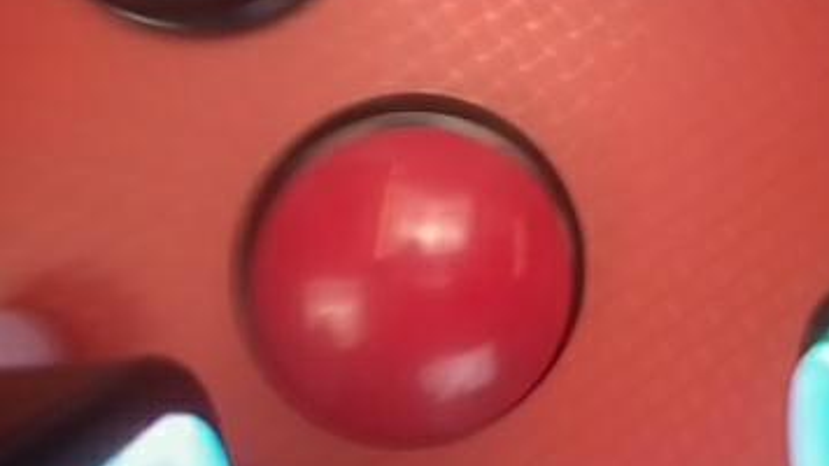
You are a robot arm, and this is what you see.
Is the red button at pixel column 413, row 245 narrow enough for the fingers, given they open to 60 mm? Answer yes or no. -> No
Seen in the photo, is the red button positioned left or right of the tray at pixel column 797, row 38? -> Left
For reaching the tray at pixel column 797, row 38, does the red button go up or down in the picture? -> Up
